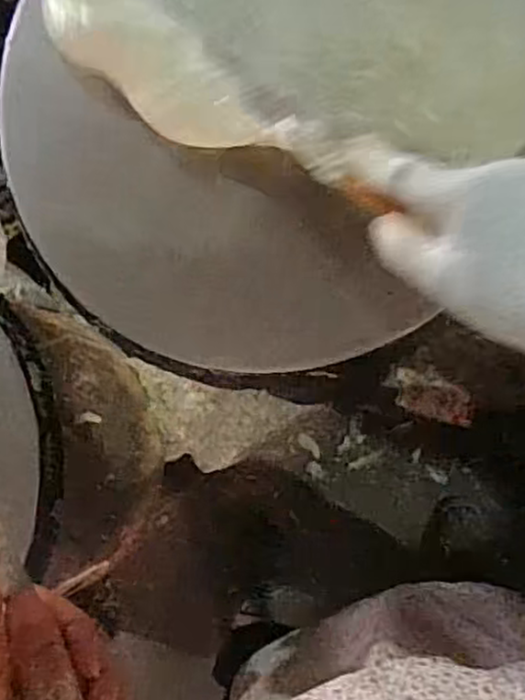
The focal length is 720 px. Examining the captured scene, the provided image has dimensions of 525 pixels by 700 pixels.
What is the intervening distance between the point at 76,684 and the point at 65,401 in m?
0.331

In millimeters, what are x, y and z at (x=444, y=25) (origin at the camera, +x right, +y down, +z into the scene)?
(117, -208, 506)

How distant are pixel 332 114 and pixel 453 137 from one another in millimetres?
85

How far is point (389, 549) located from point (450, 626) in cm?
69.8

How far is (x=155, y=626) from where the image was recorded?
133.4cm

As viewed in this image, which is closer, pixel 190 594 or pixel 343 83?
pixel 343 83

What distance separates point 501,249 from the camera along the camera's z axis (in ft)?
1.265

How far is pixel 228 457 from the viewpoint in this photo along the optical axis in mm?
1016

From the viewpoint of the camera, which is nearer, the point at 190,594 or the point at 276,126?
the point at 276,126

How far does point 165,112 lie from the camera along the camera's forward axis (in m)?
0.503

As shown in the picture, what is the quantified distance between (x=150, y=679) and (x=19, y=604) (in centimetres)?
113.0

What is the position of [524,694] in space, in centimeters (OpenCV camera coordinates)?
(18.0, 23.7, 48.2)

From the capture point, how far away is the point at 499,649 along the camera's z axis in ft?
2.086

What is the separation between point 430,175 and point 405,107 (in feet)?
0.380

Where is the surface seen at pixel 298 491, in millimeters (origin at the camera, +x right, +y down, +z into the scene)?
(69, 278, 1380)

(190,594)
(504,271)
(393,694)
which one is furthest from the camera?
(190,594)

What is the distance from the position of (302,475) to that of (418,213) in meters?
1.007

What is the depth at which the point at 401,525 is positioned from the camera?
4.552ft

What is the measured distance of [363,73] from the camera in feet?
1.657

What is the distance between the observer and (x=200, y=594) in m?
1.347

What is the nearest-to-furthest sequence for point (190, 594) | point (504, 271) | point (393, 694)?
1. point (504, 271)
2. point (393, 694)
3. point (190, 594)

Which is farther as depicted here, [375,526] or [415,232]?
[375,526]

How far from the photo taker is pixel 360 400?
1325 millimetres
